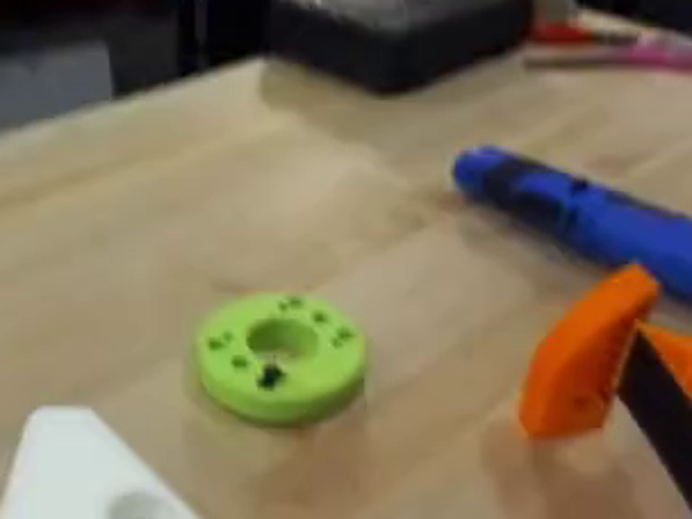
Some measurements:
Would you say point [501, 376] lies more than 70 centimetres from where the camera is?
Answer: No.
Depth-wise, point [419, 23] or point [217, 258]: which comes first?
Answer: Point [217, 258].
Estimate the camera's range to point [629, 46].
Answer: About 90.9 centimetres.
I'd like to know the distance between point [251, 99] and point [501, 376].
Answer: About 39.7 centimetres.
